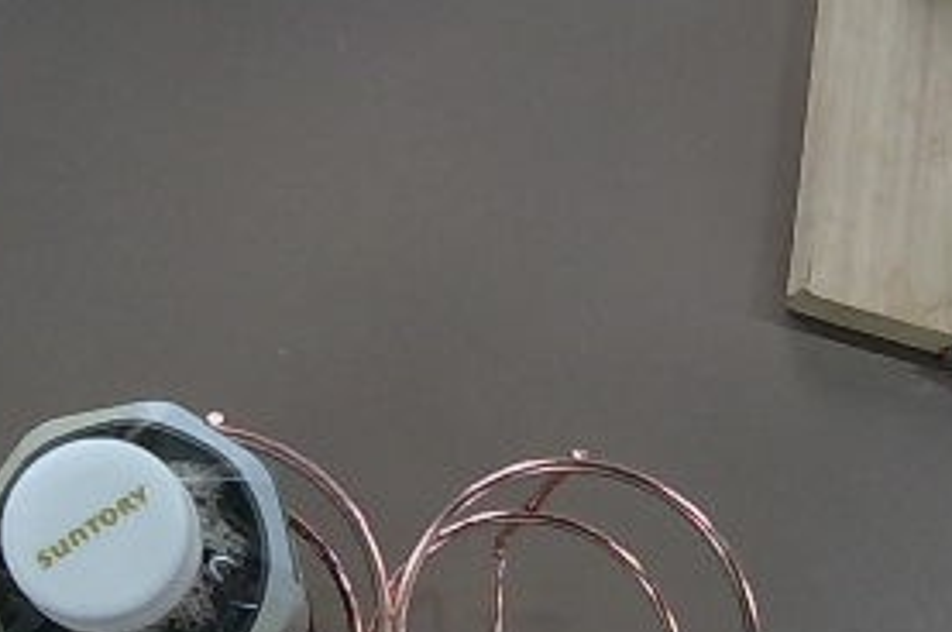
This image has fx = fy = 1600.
Does a 2 centimeters opening suffice to grasp the white cap near 94,520 across its width? no
Depth to the white cap near 94,520, please. 29.0 centimeters
